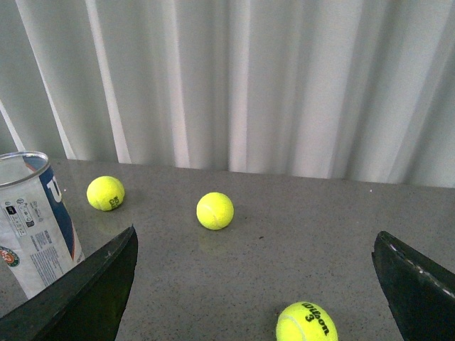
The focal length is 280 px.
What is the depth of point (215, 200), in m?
0.510
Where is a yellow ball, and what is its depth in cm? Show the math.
Location: (303, 321)
Edges: (278, 321), (333, 321)
Apparent size = 333 − 278 = 55 px
True size ≈ 6.2 cm
Depth = focal length × true size / apparent size = 280 × 6.2 / 55 = 31.6 cm
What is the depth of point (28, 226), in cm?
29.4
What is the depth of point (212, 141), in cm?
71.8
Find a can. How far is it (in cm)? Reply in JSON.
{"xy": [40, 245], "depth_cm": 30.9}
